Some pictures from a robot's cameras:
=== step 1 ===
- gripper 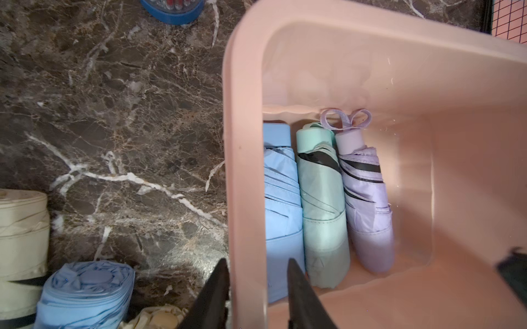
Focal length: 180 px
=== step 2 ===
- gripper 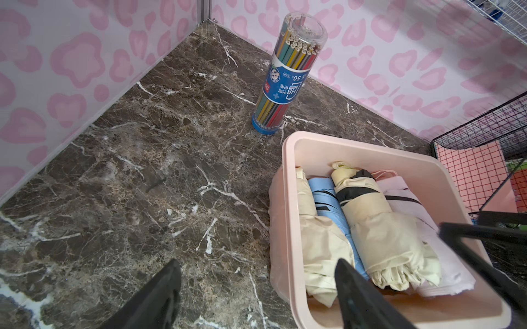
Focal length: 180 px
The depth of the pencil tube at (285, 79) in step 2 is 12 inches.
